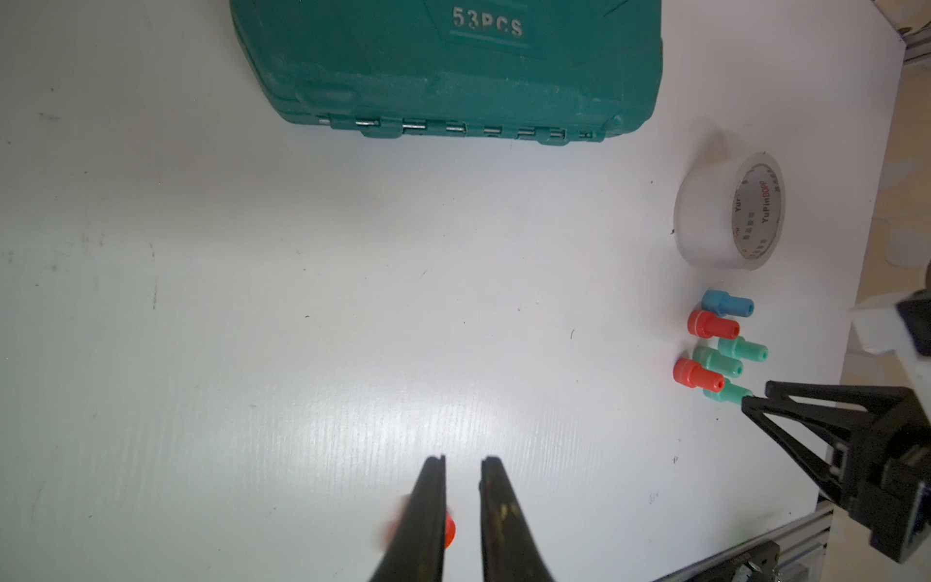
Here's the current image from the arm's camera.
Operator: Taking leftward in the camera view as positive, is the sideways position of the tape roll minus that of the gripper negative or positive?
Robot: negative
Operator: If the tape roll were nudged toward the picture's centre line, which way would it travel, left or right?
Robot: left
